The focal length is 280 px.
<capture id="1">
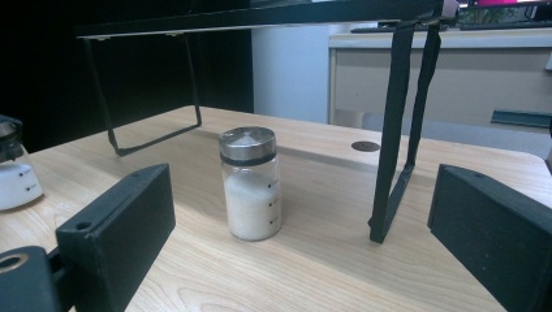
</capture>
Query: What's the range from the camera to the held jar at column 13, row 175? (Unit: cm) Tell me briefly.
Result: Approximately 41.8 cm.
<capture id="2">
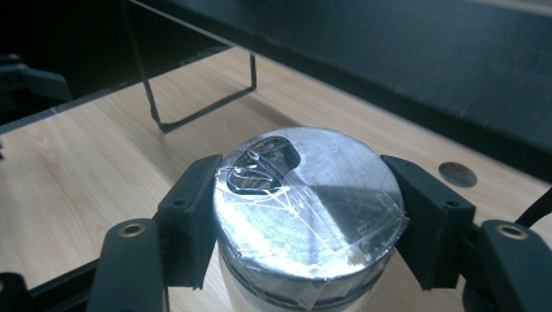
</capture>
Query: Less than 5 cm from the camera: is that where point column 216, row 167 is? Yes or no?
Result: no
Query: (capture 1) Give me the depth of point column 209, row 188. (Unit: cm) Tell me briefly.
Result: About 46.4 cm from the camera.
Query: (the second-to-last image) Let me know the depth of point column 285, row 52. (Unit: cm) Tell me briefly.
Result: About 189.9 cm from the camera.
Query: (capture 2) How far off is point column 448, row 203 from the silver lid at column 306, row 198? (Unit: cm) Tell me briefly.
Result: Around 3.9 cm, point to point.
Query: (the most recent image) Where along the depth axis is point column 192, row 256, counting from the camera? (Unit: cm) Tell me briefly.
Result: The camera is 7.6 cm from point column 192, row 256.
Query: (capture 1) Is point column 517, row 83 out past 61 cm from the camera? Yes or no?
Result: yes
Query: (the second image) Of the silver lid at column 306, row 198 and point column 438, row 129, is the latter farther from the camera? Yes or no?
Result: yes
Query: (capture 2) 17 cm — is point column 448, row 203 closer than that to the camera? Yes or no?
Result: yes
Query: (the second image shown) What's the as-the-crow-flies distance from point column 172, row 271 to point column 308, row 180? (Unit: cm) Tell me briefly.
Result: Around 4.7 cm.
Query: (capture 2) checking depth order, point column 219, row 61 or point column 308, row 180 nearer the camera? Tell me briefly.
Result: point column 308, row 180
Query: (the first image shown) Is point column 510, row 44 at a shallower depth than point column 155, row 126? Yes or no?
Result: no
